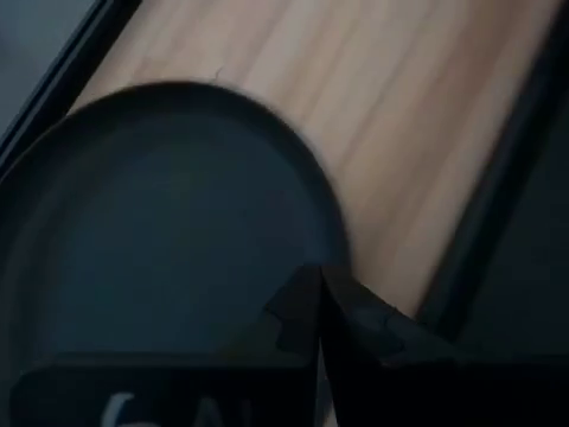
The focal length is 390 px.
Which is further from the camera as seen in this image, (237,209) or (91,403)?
(237,209)

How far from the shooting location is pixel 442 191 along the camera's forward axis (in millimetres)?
196

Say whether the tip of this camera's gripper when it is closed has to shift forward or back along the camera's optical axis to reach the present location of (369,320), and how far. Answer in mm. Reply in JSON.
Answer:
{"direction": "back", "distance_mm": 39}

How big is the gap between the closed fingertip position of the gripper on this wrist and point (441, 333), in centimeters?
9.8

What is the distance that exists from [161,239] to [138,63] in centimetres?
14.4

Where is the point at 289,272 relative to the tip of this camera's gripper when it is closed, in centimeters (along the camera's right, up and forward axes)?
(-0.8, -1.0, 9.1)

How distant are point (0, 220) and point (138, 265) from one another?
0.107 metres

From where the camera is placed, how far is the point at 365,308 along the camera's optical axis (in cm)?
7.6

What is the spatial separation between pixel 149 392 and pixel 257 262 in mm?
175

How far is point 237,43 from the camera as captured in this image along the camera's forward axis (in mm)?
264

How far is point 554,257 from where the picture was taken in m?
0.173

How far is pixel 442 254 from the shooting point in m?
0.188

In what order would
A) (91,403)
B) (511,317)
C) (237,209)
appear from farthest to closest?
(237,209) → (511,317) → (91,403)

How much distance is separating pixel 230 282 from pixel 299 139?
8.6 centimetres

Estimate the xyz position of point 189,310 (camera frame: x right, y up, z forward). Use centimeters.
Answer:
(-5.3, -5.4, 21.4)

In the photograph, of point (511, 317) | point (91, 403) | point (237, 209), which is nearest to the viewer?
point (91, 403)

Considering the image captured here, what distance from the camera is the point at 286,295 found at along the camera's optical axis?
0.081 m

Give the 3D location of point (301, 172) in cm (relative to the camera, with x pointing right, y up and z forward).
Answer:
(0.9, 2.1, 20.1)

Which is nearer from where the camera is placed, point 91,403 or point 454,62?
point 91,403

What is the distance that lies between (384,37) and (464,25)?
44 millimetres

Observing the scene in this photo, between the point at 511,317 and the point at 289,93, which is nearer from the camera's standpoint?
the point at 511,317

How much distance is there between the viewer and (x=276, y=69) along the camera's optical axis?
9.77 inches

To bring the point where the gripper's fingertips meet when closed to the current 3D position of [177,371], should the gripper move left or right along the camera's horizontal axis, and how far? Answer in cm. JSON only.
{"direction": "left", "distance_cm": 2.1}

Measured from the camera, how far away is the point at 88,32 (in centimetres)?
30.5

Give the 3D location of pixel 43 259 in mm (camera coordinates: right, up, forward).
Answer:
(-158, -30, 250)

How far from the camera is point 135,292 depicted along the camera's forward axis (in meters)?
0.227

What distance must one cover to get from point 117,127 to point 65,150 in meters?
0.041
